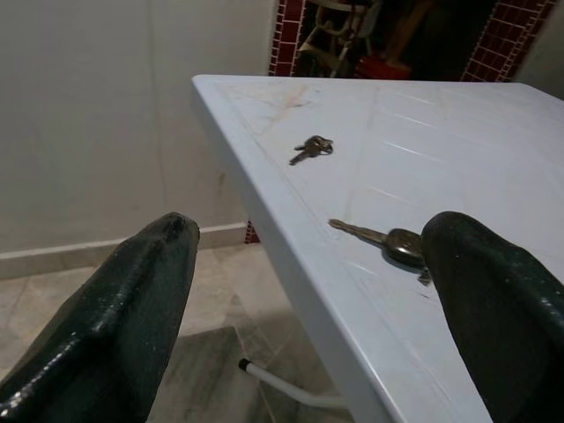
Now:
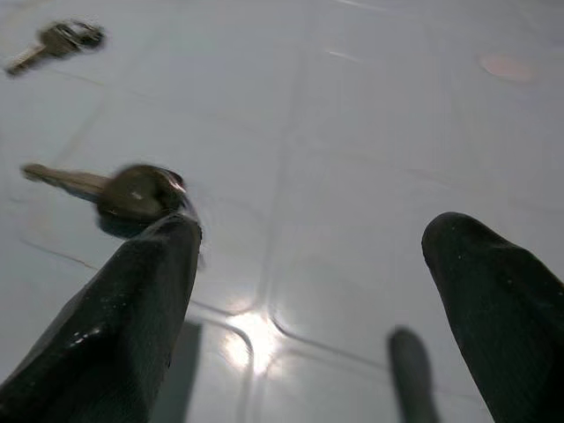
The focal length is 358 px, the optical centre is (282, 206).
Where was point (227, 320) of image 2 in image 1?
hidden
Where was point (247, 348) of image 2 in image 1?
hidden
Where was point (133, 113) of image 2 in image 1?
[370, 197]
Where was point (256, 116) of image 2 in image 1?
[442, 209]
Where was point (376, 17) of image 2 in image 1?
[493, 150]
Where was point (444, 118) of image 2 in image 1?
[563, 227]
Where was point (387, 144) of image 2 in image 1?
[530, 239]
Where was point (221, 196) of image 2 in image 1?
hidden
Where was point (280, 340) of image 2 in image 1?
hidden
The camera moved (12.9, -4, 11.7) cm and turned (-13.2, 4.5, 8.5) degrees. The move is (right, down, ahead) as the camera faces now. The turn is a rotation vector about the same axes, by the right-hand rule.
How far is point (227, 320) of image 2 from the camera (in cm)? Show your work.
Match in image 1: hidden, so can't triangulate
Depth by eye ≈ 12.8 cm
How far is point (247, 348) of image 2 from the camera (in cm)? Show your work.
Match in image 1: hidden, so can't triangulate
Depth by eye ≈ 12.2 cm
